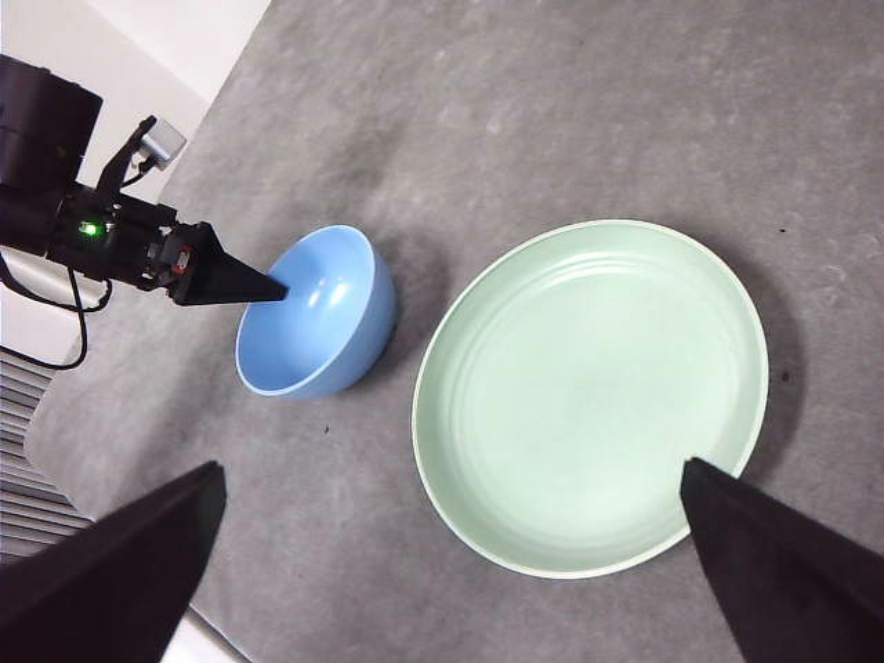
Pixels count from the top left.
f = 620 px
the blue bowl seen at x=325, y=325 depth:
49 cm.
gripper lateral delta to the green plate seen at x=593, y=394:
8 cm to the right.
axial distance tip to the green plate seen at x=593, y=394:
20 cm.
L/R of the blue bowl seen at x=325, y=325 w.r.t. gripper:
Left.
